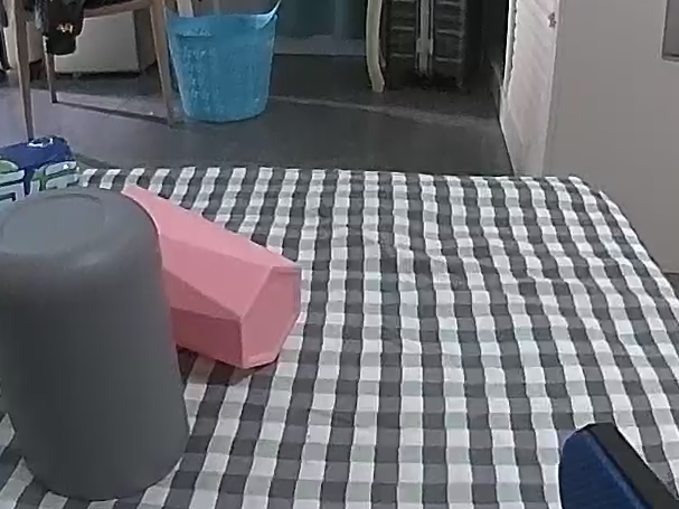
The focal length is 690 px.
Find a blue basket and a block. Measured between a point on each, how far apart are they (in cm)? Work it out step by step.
Blue basket: pixel (223, 58), depth ≈ 204.9 cm
Block: pixel (235, 291), depth ≈ 28.8 cm
Offset across the image ≈ 55.0 cm
Depth offset = 204.9 - 28.8 = 176.1 cm
Straight-line distance = sqrt(offset across the image^2 + depth offset^2) = sqrt(55.0^2 + 176.1^2) = 184.5 cm
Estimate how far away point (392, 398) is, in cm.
29.2
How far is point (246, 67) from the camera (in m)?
2.088
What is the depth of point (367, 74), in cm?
252.0
